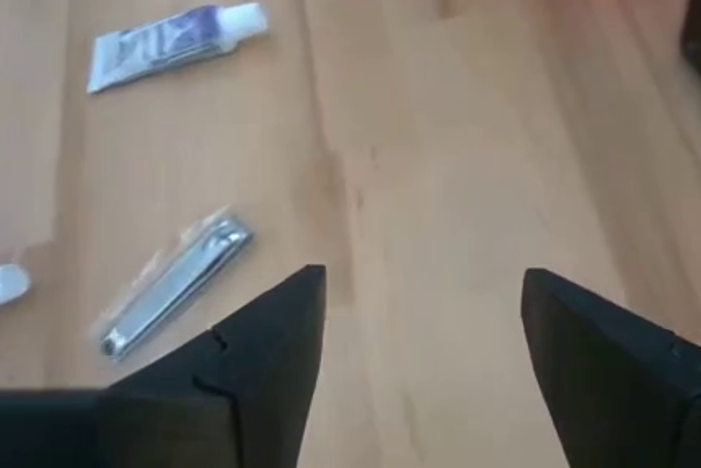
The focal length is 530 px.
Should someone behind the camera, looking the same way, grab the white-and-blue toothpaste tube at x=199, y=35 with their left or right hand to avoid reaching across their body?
Left.
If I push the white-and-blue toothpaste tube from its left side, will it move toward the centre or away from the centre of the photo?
Toward the centre.
